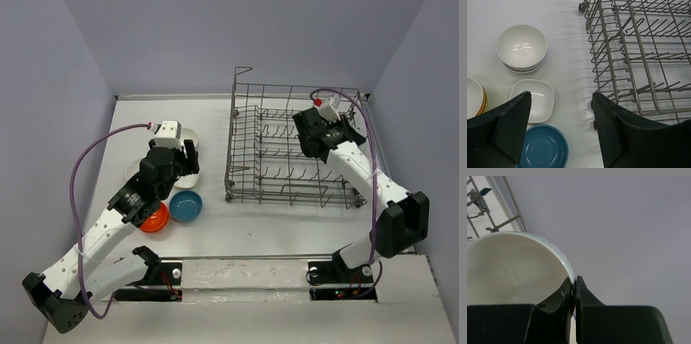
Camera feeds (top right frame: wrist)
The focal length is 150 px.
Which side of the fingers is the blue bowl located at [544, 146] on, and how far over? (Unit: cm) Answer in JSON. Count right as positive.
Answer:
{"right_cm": -4.9}
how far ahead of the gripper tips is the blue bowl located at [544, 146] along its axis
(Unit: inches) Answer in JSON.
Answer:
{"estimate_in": 0.6}
